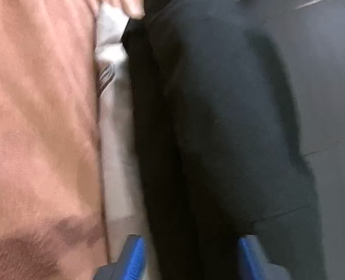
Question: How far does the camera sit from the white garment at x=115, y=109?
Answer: Maybe 0.224 metres.

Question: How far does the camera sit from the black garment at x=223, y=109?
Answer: Maybe 0.158 metres.

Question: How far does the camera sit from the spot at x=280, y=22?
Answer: Maybe 1.267 metres.

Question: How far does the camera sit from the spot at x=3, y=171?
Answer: Maybe 0.153 metres.

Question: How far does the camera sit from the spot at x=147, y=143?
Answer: Maybe 0.202 metres.

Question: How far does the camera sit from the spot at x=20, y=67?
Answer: Maybe 0.181 metres.

